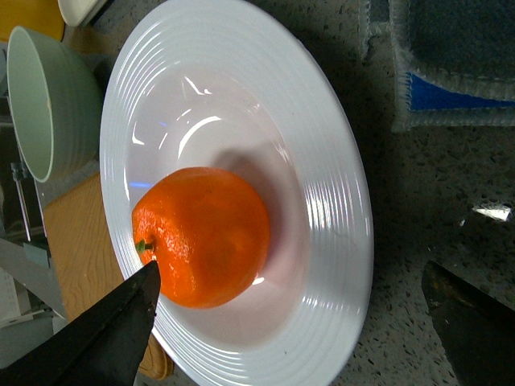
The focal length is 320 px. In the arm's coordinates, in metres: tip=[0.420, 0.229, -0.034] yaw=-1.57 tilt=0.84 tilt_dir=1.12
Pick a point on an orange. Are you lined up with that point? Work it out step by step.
Orange: at (201, 221)
Going straight down, the gripper lands at: (333, 246)
Offset right in the image: about -0.054 m
Offset up in the image: about 0.002 m
Image right, in the arm's axes = (cos(yaw), sin(yaw)) = (cos(-1.57), sin(-1.57)) = (0.001, -1.000)
Image up, in the arm's axes = (-sin(yaw), cos(yaw)) = (1.000, 0.001)
Move = offset right * image right + offset up * image up = -0.054 * (0.001, -1.000) + 0.002 * (1.000, 0.001) = (0.002, 0.054) m
Goal = tip + move = (0.420, 0.229) + (0.002, 0.054) = (0.422, 0.283) m
Length of the move = sqrt(0.002^2 + 0.054^2) = 0.054 m
Lined up (within 0.02 m)? 0.054 >= 0.02, so no
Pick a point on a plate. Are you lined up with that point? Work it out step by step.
Plate: at (213, 86)
Going straight down, the gripper lands at: (333, 246)
Offset right in the image: about -0.082 m
Offset up in the image: about 0.065 m
Image right, in the arm's axes = (cos(yaw), sin(yaw)) = (cos(-1.57), sin(-1.57)) = (0.001, -1.000)
Image up, in the arm's axes = (-sin(yaw), cos(yaw)) = (1.000, 0.001)
Move = offset right * image right + offset up * image up = -0.082 * (0.001, -1.000) + 0.065 * (1.000, 0.001) = (0.065, 0.082) m
Goal = tip + move = (0.420, 0.229) + (0.065, 0.082) = (0.485, 0.311) m
Length of the move = sqrt(0.065^2 + 0.082^2) = 0.105 m
Lined up (within 0.02 m)? 0.105 >= 0.02, so no
